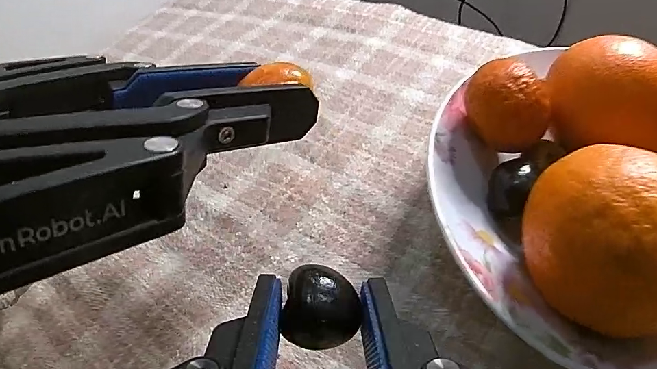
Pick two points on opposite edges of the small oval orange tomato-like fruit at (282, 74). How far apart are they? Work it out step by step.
Physical size ≈ 2.2 cm
Edge pixels: (248, 73), (310, 75)
Size in pixels = √((310 − 248)² + (75 − 73)²) = 62 px
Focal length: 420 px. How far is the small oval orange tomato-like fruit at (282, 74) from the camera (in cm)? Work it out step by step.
Distance = focal length × physical size / size in pixels = 420 × 2.2 / 62 = 14.9 cm
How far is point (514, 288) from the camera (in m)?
0.126
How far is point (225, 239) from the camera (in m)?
0.193
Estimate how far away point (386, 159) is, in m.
0.209
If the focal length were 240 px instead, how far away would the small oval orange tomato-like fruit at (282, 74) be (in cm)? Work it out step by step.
Distance = focal length × physical size / size in pixels = 240 × 2.2 / 62 = 8.5 cm
